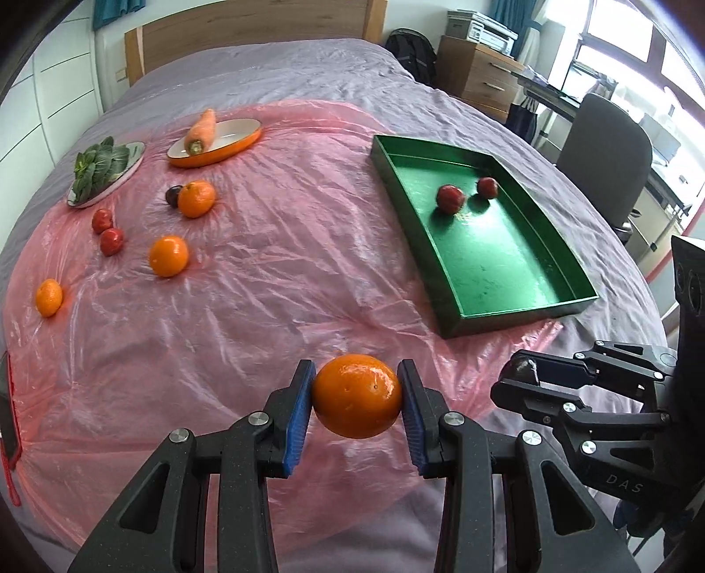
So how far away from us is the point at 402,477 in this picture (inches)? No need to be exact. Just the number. 6
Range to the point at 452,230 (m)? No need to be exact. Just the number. 0.28
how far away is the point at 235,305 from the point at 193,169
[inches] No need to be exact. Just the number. 11
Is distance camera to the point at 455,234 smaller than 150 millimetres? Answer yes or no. No.
